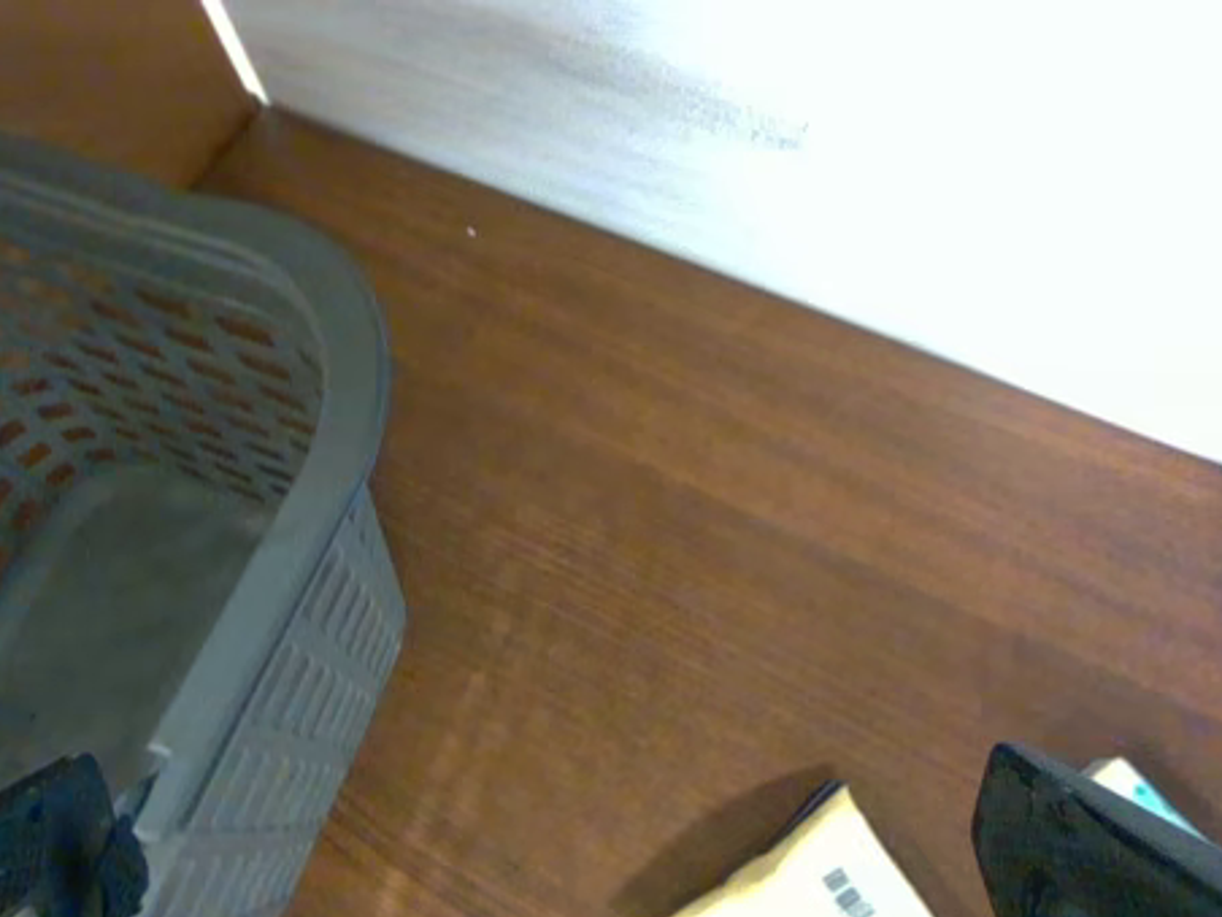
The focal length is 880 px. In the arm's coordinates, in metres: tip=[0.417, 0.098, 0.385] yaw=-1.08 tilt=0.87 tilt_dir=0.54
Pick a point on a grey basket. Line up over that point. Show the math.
Grey basket: at (36, 361)
Spot straight below the gripper: (594, 855)
Gap right in the image ~ -0.273 m
Gap up in the image ~ 0.224 m
Image right, in the arm's axes = (cos(yaw), sin(yaw)) = (cos(-1.08), sin(-1.08)) = (0.471, -0.882)
Image up, in the arm's axes = (-sin(yaw), cos(yaw)) = (0.882, 0.471)
Move = gap right * image right + gap up * image up = -0.273 * (0.471, -0.882) + 0.224 * (0.882, 0.471) = (0.069, 0.346) m
Goal = tip + move = (0.417, 0.098) + (0.069, 0.346) = (0.486, 0.444) m
Distance to move = sqrt(0.069**2 + 0.346**2) = 0.353 m
Lined up before moving (within 0.02 m)? 0.353 >= 0.02, so no
